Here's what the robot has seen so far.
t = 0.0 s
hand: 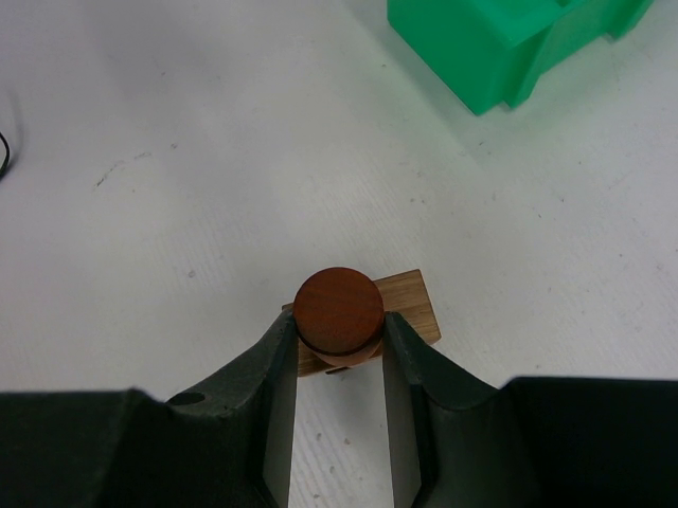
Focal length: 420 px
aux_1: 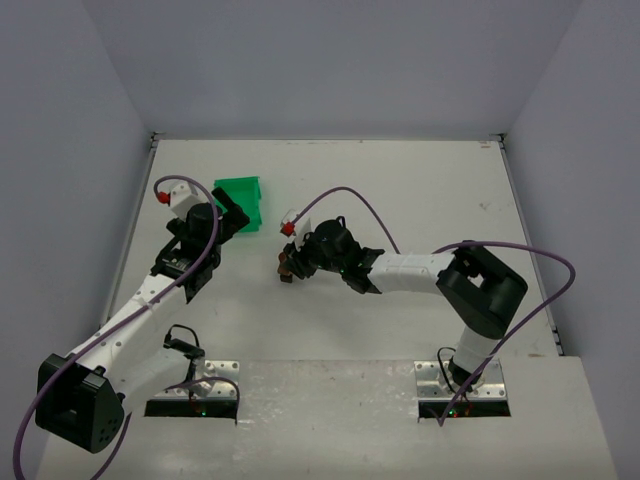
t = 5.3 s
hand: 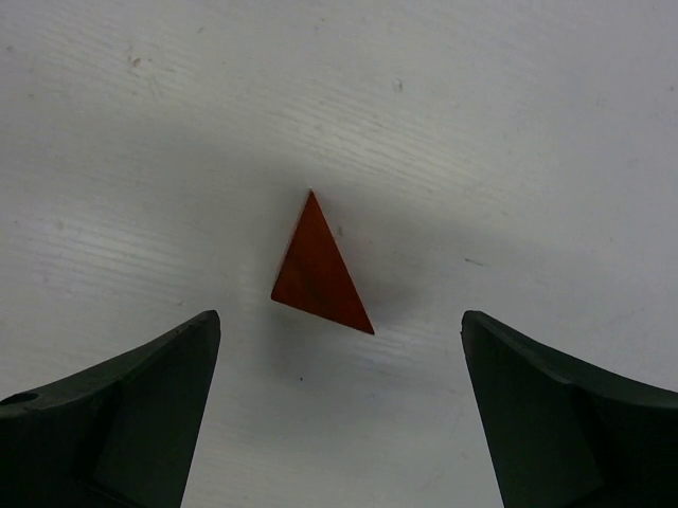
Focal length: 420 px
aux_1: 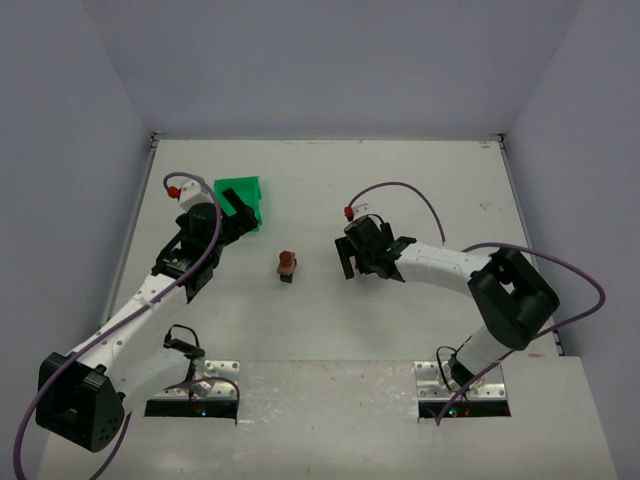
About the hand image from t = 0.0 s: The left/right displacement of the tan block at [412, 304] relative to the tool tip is 30 millimetres to the right.
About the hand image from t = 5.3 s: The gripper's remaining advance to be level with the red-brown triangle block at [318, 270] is 12 millimetres.
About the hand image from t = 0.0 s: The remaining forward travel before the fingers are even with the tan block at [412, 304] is 20 millimetres.
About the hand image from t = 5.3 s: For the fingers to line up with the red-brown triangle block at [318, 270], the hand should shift 9 millimetres to the left.
